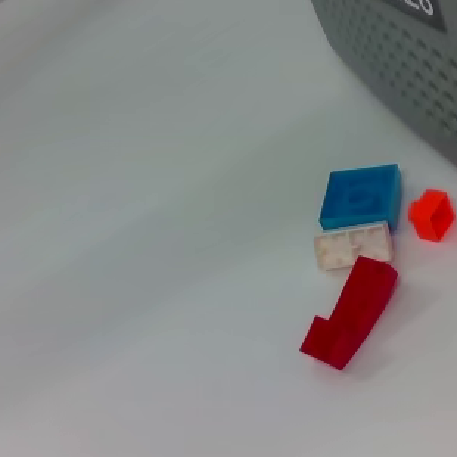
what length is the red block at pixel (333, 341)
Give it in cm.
4.8 cm

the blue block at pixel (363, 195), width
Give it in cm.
3.3 cm

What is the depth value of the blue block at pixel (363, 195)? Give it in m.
0.396 m

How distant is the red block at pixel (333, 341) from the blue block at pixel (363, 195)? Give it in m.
0.076 m

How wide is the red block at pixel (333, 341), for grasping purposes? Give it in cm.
1.7 cm

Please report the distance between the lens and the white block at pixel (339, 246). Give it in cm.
38.5 cm

